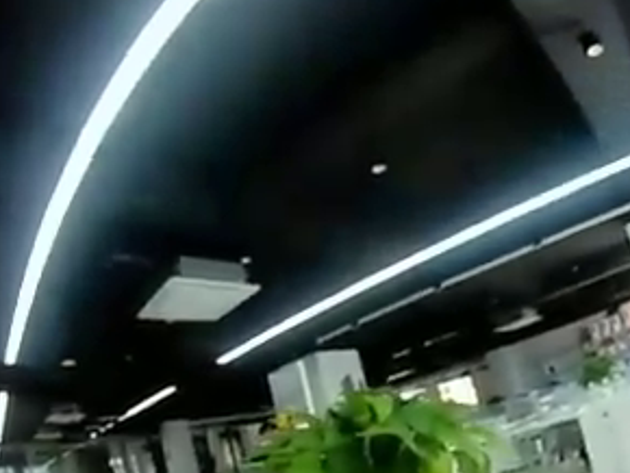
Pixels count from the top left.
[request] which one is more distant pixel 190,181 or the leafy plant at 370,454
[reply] Farther: pixel 190,181
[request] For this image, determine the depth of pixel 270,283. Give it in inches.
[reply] Depth: 175.1 inches.
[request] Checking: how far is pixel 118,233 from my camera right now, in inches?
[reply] Roughly 132.3 inches from the viewpoint.
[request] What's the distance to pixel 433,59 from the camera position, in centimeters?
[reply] Approximately 240.4 centimeters.
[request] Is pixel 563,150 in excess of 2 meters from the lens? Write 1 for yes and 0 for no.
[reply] 1
